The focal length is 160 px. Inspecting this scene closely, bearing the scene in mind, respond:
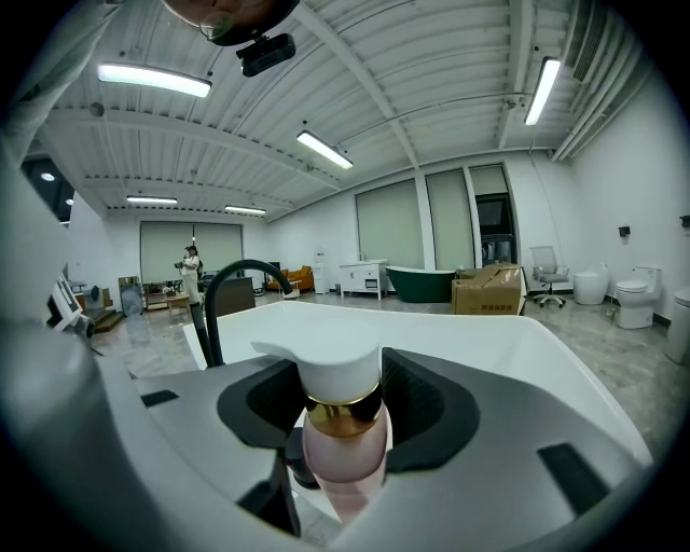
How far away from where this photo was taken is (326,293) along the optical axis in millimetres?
4395

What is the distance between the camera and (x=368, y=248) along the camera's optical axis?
3.98m

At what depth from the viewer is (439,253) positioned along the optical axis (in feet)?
10.06

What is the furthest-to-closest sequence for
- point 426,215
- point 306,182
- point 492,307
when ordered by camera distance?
point 306,182, point 426,215, point 492,307

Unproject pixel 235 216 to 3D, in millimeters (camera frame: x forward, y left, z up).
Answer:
(5012, 3887, 2091)

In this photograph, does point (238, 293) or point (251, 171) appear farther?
point (251, 171)

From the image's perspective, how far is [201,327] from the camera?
12.74 inches

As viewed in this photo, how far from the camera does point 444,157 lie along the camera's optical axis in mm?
2463

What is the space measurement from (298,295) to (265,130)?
3.53 m

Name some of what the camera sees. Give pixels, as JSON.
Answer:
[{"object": "pink bottle", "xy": [346, 453]}, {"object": "gold ring", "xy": [343, 415]}]

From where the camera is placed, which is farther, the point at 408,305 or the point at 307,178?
the point at 307,178

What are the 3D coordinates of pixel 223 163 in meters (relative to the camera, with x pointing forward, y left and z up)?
(2.290, 2.271, 2.099)

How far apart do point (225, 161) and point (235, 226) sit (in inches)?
134.55

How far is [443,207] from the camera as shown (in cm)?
291.0

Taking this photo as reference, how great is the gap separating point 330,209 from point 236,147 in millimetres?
2899

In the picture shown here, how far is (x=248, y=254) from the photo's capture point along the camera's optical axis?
543.9 centimetres

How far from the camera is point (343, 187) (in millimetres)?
3809

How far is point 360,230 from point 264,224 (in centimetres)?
404.1
